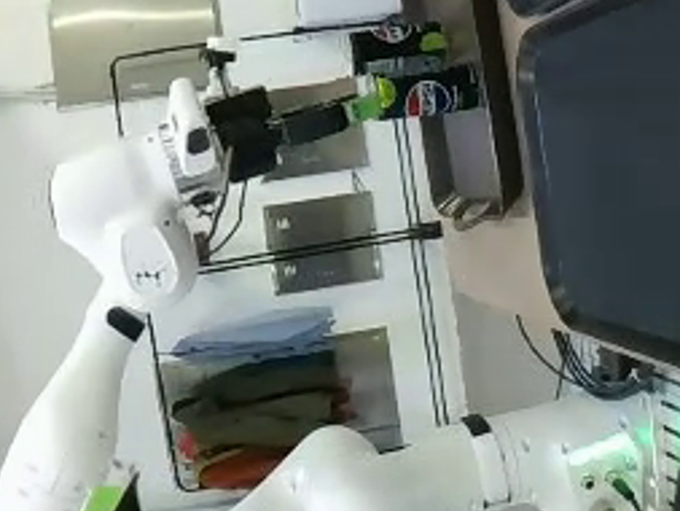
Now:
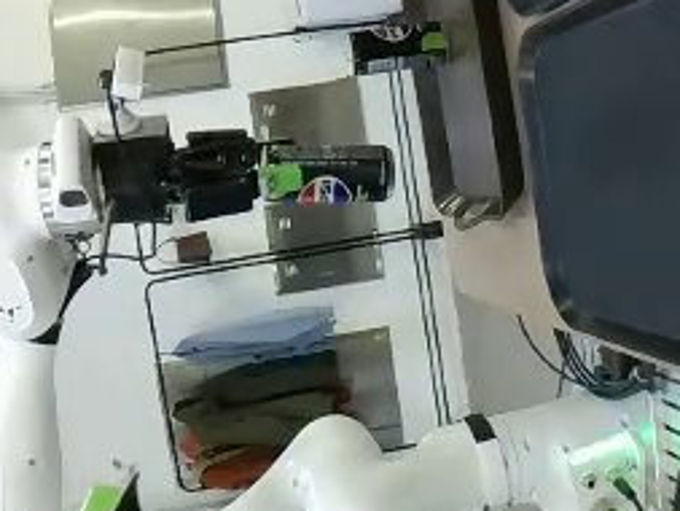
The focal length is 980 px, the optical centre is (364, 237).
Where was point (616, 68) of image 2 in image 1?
[616, 69]
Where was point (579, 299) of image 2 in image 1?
[578, 300]
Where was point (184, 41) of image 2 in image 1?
[183, 41]
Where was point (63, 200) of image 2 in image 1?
moved
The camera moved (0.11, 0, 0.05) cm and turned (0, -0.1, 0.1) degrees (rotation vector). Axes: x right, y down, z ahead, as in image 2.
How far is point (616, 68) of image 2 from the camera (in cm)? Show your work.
Same point in image 1: (616, 69)
Lens distortion: too large to triangulate
Depth by eye ≈ 63.5 cm
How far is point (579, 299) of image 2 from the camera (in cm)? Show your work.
Same point in image 1: (578, 300)
Lens distortion: small
Without the rotation = (578, 300) rotated by (0, 0.1, -0.1) degrees = (580, 300)
Parallax in x = 580 − 579 = 1 px, too small to triangulate
Depth by eye ≈ 75.8 cm
